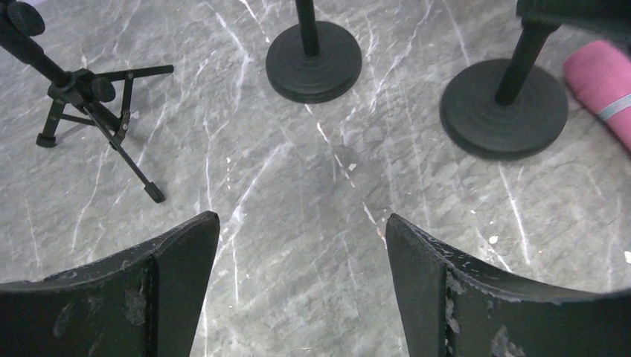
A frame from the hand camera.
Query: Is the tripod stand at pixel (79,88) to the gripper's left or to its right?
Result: left
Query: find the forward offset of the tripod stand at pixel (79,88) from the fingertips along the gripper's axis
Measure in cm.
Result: 15.7 centimetres
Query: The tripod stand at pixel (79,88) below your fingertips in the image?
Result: no
